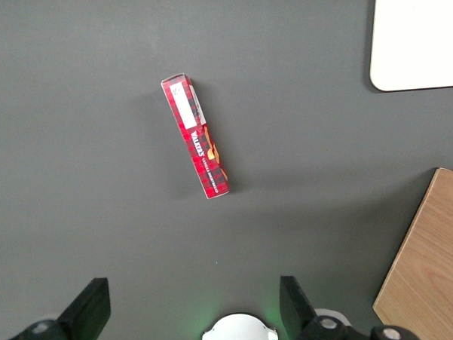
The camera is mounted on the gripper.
<question>Is the box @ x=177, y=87 positioned to the left or right of the gripper in this frame?</question>
<answer>left</answer>
<question>depth from camera for the box
Answer in cm.</question>
<answer>47.1</answer>
<question>To line the tool tip up with the box, do you move up or down in the image?</question>
<answer>up</answer>
